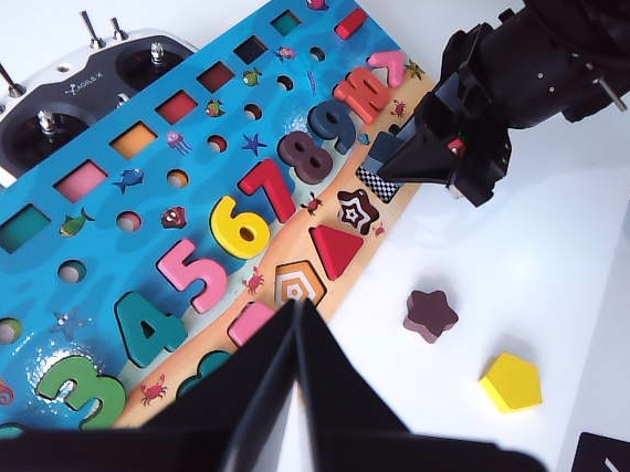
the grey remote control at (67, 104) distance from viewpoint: 30.9 cm.
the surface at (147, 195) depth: 27.9 cm.
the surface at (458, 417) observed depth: 29.5 cm.
